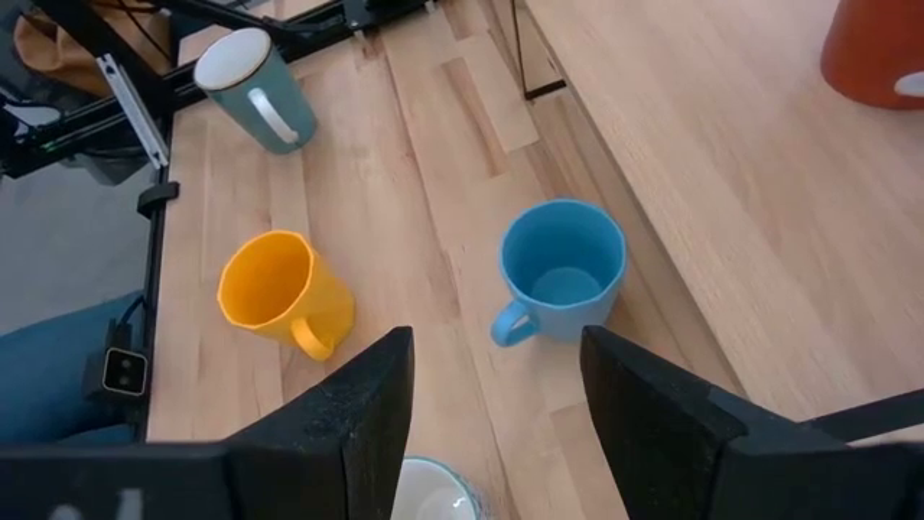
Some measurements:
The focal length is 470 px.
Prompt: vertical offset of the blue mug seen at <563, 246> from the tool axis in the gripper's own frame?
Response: down by 66 mm

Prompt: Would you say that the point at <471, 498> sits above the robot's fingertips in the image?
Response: nope

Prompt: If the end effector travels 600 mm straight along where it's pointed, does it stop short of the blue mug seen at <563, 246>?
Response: nope

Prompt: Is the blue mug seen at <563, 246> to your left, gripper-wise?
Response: nope

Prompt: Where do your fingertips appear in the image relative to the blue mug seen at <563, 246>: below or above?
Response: below

